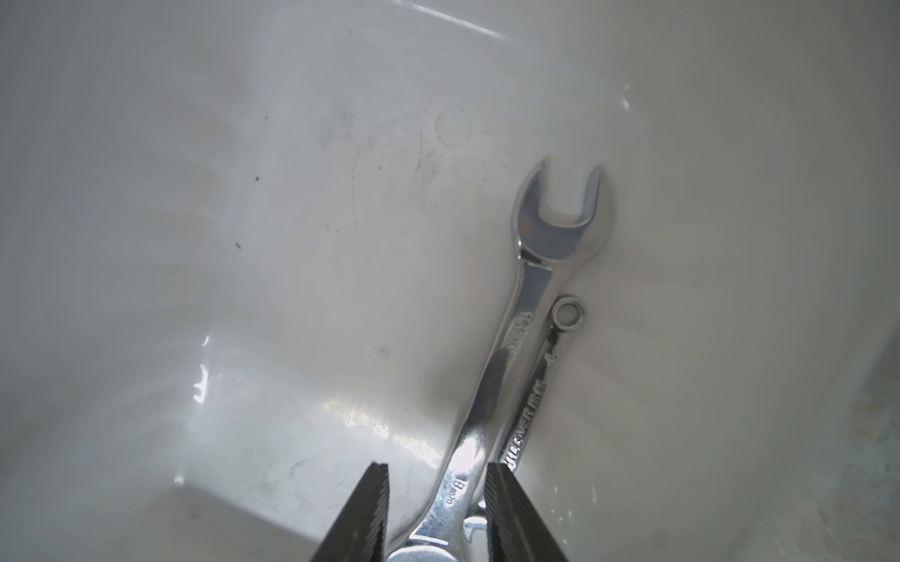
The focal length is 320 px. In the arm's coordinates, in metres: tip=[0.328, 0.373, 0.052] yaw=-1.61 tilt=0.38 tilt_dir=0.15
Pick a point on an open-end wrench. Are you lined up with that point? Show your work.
Open-end wrench: at (554, 248)
Spot straight below the gripper: (448, 416)
Offset right in the image: about 0.039 m
Offset up in the image: about 0.063 m
Image right, in the arm's axes = (cos(yaw), sin(yaw)) = (cos(-1.61), sin(-1.61)) = (-0.039, -0.999)
Image up, in the arm's axes = (-sin(yaw), cos(yaw)) = (0.999, -0.039)
Move = offset right * image right + offset up * image up = 0.039 * (-0.039, -0.999) + 0.063 * (0.999, -0.039) = (0.061, -0.041) m
Target = tip + move = (0.328, 0.373) + (0.061, -0.041) = (0.389, 0.332) m
Length of the move = sqrt(0.061^2 + (-0.041)^2) = 0.073 m
Lined up (within 0.02 m)? 0.073 >= 0.02, so no
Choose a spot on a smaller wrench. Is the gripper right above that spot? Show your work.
Smaller wrench: at (567, 313)
Spot straight below the gripper: (448, 416)
Offset right in the image: about 0.045 m
Offset up in the image: about 0.040 m
Image right, in the arm's axes = (cos(yaw), sin(yaw)) = (cos(-1.61), sin(-1.61)) = (-0.039, -0.999)
Image up, in the arm's axes = (-sin(yaw), cos(yaw)) = (0.999, -0.039)
Move = offset right * image right + offset up * image up = 0.045 * (-0.039, -0.999) + 0.040 * (0.999, -0.039) = (0.038, -0.047) m
Target = tip + move = (0.328, 0.373) + (0.038, -0.047) = (0.366, 0.326) m
Length of the move = sqrt(0.038^2 + (-0.047)^2) = 0.060 m
Lined up (within 0.02 m)? 0.060 >= 0.02, so no
